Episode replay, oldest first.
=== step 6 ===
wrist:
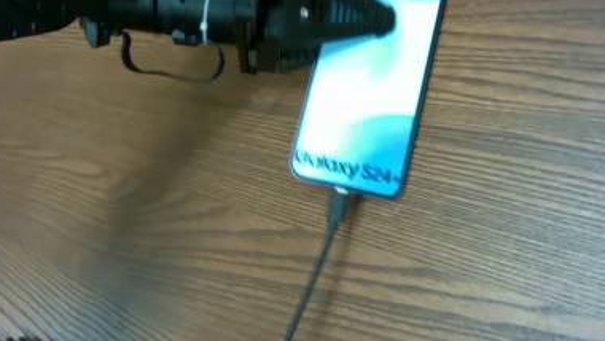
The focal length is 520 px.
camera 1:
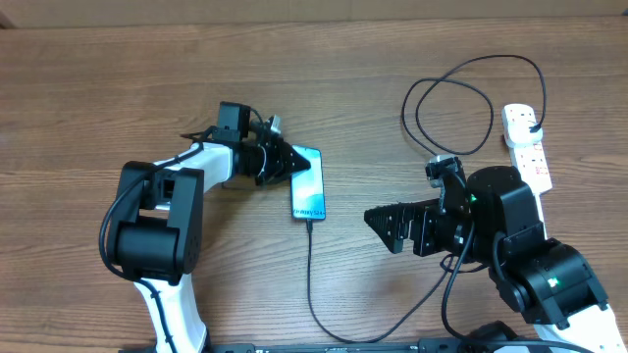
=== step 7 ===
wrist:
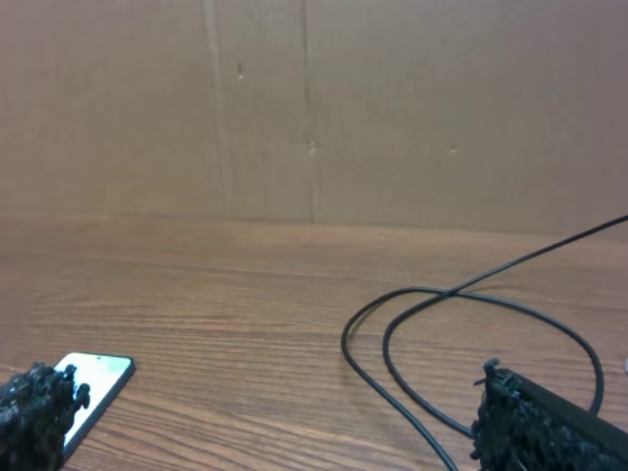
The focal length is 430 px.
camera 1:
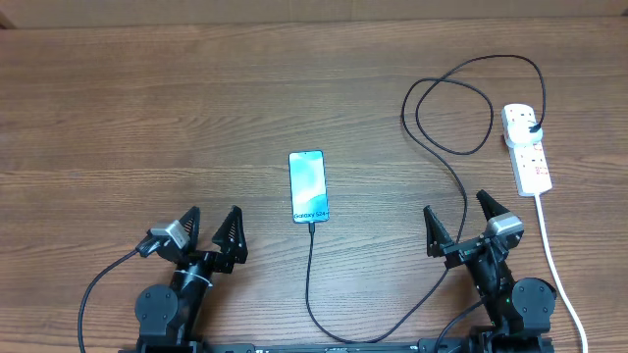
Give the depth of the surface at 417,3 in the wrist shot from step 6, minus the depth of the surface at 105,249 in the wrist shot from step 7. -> -0.256 m.
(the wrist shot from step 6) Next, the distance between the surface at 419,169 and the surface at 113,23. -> 0.223 m.
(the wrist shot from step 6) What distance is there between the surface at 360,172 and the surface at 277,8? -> 0.119 m.
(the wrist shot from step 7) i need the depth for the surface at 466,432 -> 0.308 m.
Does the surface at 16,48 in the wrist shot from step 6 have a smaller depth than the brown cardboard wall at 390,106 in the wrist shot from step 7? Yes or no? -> No.
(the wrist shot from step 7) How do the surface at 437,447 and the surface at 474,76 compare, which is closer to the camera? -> The surface at 437,447.
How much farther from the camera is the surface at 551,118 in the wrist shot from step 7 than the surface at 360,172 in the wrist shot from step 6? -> 0.184 m.
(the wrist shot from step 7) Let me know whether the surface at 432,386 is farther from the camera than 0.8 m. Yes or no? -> No.
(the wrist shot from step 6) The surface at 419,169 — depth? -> 0.347 m.
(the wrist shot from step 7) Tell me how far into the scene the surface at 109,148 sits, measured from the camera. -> 0.704 m.
